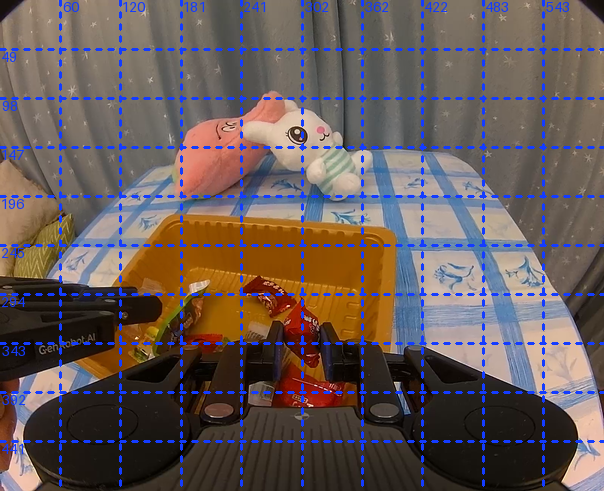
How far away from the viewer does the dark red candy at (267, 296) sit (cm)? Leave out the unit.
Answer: 28.3
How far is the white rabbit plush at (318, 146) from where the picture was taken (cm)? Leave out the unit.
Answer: 38.2
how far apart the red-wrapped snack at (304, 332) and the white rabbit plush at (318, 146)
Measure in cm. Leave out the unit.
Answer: 32.2
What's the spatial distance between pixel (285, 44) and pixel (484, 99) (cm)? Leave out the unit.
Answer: 48.1
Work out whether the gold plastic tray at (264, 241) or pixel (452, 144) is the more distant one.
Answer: pixel (452, 144)
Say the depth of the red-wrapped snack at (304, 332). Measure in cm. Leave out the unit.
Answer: 13.0
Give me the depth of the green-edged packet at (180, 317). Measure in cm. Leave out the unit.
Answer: 26.1
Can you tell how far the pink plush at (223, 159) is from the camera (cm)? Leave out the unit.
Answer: 42.1
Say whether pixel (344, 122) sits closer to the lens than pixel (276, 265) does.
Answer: No
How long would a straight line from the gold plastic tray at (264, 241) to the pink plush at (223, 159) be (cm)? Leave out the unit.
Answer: 20.7
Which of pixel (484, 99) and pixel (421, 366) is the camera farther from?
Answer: pixel (484, 99)
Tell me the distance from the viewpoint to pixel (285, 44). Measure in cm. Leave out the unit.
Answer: 44.2
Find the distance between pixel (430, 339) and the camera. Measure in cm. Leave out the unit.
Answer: 24.6
